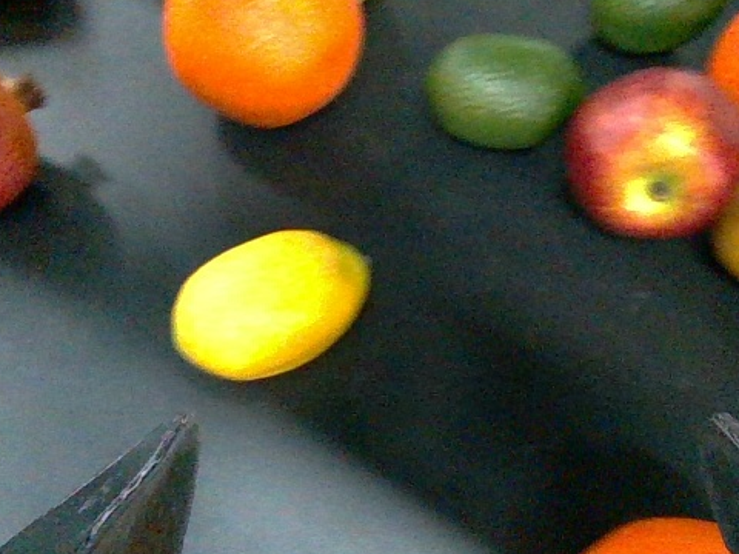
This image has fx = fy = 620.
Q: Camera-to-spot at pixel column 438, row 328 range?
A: Roughly 28.5 cm
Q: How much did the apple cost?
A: I can't tell the apple's price from a photo.
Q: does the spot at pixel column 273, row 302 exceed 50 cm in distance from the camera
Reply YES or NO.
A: NO
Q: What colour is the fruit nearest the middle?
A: Bright yellow
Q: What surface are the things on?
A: A dark grey, flat surface
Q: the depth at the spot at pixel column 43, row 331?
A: Roughly 28.0 cm
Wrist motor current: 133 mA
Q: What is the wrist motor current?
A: 133 mA
